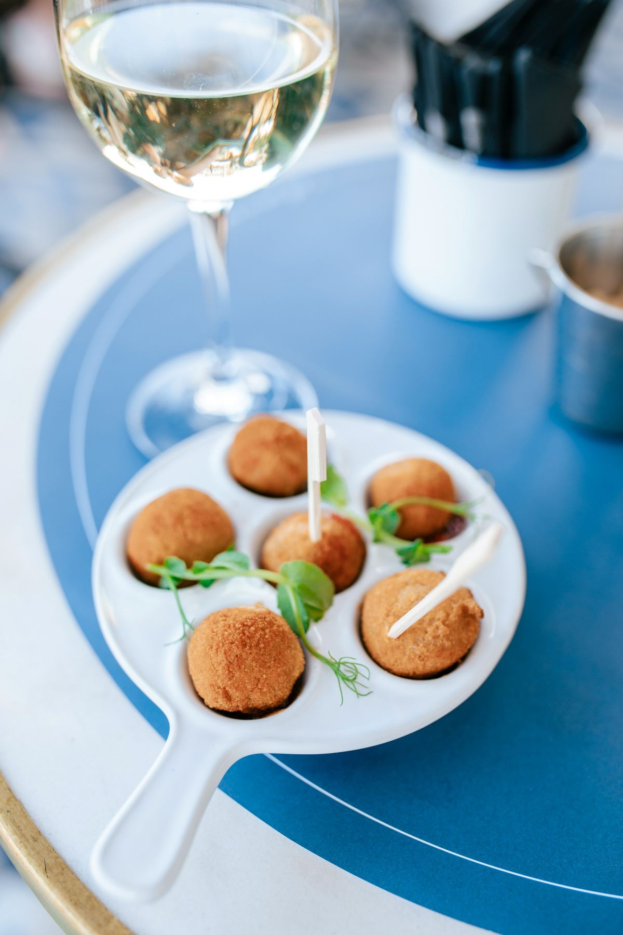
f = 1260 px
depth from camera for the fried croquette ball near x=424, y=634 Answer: 40.4cm
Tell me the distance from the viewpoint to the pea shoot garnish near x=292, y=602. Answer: 41.6cm
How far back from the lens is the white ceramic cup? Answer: 56.6cm
